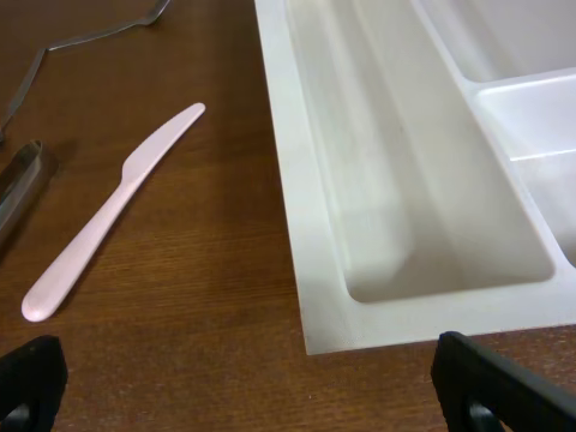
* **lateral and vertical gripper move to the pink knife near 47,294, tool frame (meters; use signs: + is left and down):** 0.114, 0.062
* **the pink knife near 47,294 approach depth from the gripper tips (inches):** 4.1
